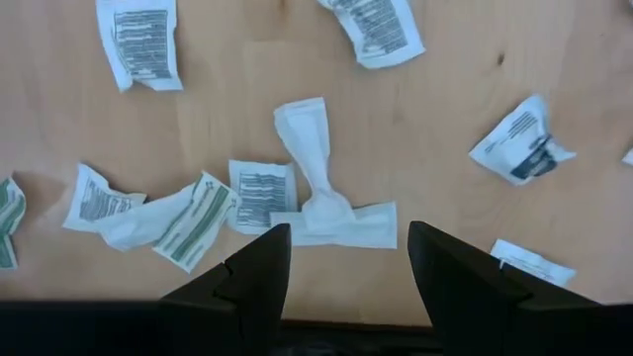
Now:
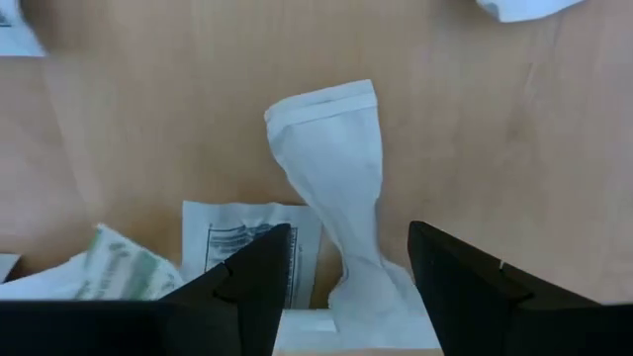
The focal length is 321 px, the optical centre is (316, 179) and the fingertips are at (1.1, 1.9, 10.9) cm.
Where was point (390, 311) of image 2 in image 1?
[336, 219]
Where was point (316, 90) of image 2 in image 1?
[297, 101]
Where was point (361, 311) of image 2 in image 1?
[320, 217]
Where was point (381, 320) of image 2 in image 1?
[331, 223]
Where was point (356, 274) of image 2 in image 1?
[318, 198]
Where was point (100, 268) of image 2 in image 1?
[199, 194]
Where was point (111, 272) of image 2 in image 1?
[204, 197]
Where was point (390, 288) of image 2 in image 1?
[337, 207]
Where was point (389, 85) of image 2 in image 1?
[330, 98]
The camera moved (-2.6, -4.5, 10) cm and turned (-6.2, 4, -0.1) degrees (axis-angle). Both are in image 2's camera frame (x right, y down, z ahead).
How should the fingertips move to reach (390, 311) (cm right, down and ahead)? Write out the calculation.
Same point in image 1: (336, 219)
Lens distortion: small
With the camera's turn undone = (336, 219) rotated by (6.2, -4, 0.1) degrees = (313, 184)
Disparity in y = 184 - 311 = -127 px
Pixels from centre = 184 - 179 = 5 px
Depth = (focal length * move down - pixels from centre * move ahead) / disparity = (321 * (-4.5) - 5 * 10) / (-127) = (-1444.5 - 50) / (-127) = -1494.5 / (-127) = 11.8 cm
Right of the camera = (x - centre x) * depth / focal length = (390 - 316) * 11.8 / 321 = 2.7 cm
Down from the camera = (y - centre y) * depth / focal length = (311 - 179) * 11.8 / 321 = 4.9 cm
Offset = (right, down, depth) - fingertips = (2.7, 4.9, 11.8) - (1.1, 1.9, 10.9) = (1.6, 3.0, 0.9) cm
Between the fingers? no
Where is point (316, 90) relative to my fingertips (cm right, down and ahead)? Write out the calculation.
Same point in image 1: (297, 101)
Lens distortion: small
With the camera's turn undone = (297, 101) rotated by (6.2, -4, 0.1) degrees = (274, 62)
Disparity in x = 274 - 316 = -42 px
Pixels from centre = 274 - 316 = -42 px
Depth = (focal length * move right - pixels from centre * move ahead) / disparity = (321 * (-2.6) - (-42) * 10) / (-42) = (-834.6 - (-420)) / (-42) = -414.6 / (-42) = 9.9 cm
Right of the camera = (x - centre x) * depth / focal length = (316 - 316) * 9.9 / 321 = 0.0 cm
Down from the camera = (y - centre y) * depth / focal length = (90 - 179) * 9.9 / 321 = -2.7 cm
Offset = (right, down, depth) - fingertips = (0.0, -2.7, 9.9) - (1.1, 1.9, 10.9) = (-1.1, -4.6, -1.0) cm
Between the fingers? no
